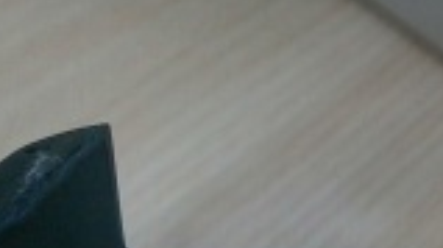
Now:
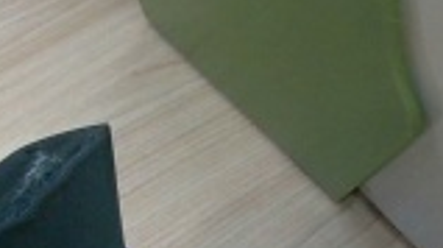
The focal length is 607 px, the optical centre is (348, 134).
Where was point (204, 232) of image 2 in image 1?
[172, 1]
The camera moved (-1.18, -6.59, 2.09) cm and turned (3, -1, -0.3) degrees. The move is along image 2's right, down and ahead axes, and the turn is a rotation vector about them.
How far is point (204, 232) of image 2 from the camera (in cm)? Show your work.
In image 1: (172, 1)
Lens distortion: small
Corrected for the turn = (172, 1) rotated by (-3, 1, 0.3) degrees = (186, 34)
Disparity in y = 34 - 232 = -198 px
Pixels from centre = 34 - 134 = -100 px
Depth = (focal length * move down - pixels from centre * move ahead) / disparity = (607 * (-6.59) - (-100) * 2.09) / (-198) = (-4000.13 - (-209)) / (-198) = -3791.13 / (-198) = 19.1 cm
